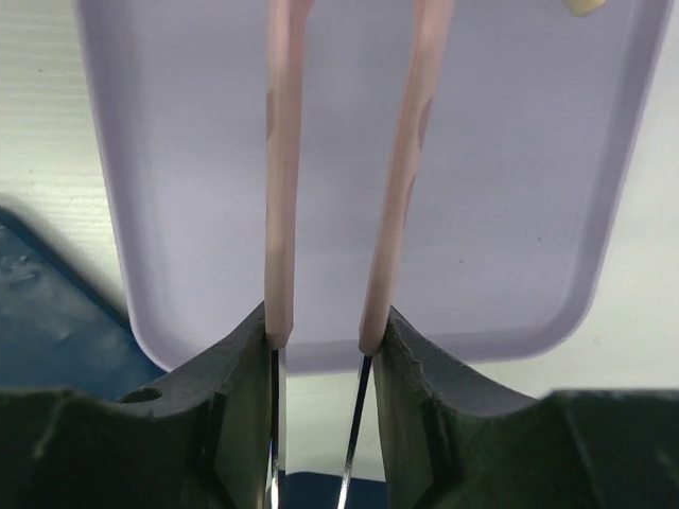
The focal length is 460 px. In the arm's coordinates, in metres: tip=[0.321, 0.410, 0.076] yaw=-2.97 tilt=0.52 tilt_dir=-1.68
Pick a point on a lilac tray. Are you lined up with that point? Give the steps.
Lilac tray: at (545, 74)
Spot straight below the gripper: (304, 240)
Offset right in the image: about 0.102 m
Offset up in the image: about 0.070 m
Image right, in the arm's axes = (cos(yaw), sin(yaw)) = (cos(-2.97), sin(-2.97)) = (-0.985, -0.171)
Image up, in the arm's axes = (-sin(yaw), cos(yaw)) = (0.171, -0.985)
Move = offset right * image right + offset up * image up = 0.102 * (-0.985, -0.171) + 0.070 * (0.171, -0.985) = (-0.088, -0.086) m
Target = tip + move = (0.321, 0.410) + (-0.088, -0.086) = (0.233, 0.324) m
Distance to move = sqrt((-0.088)^2 + (-0.086)^2) = 0.123 m
Lined up (within 0.02 m)? 0.123 >= 0.02, so no
